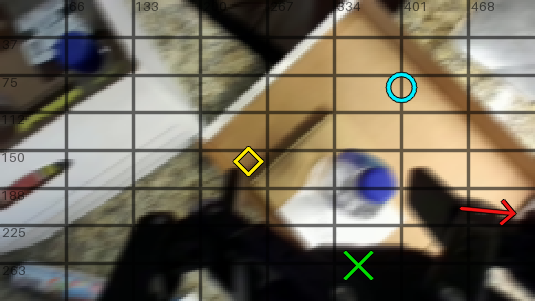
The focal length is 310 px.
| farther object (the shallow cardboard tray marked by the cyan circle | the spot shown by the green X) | The shallow cardboard tray marked by the cyan circle |
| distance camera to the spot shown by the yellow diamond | 45.1 centimeters |
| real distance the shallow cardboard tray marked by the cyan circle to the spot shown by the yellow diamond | 25.3 centimeters |
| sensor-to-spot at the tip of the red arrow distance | 44.3 centimeters |
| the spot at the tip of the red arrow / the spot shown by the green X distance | 48.3 centimeters |
